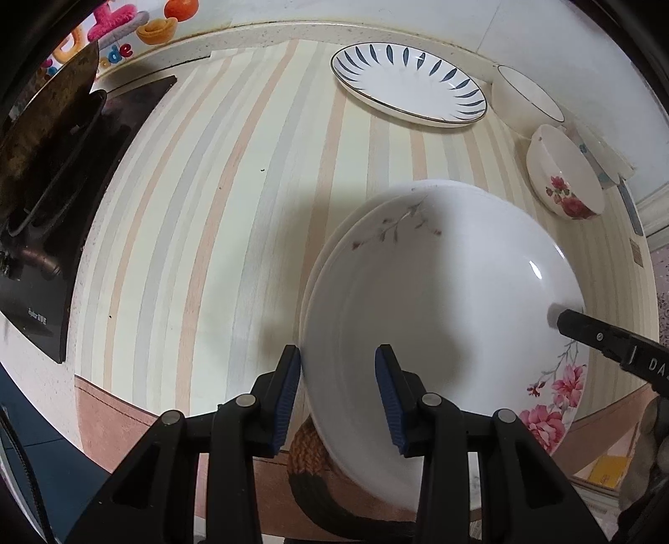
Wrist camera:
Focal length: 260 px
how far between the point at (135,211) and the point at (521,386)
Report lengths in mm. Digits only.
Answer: 352
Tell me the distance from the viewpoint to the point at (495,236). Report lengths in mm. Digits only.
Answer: 151
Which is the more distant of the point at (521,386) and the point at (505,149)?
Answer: point at (505,149)
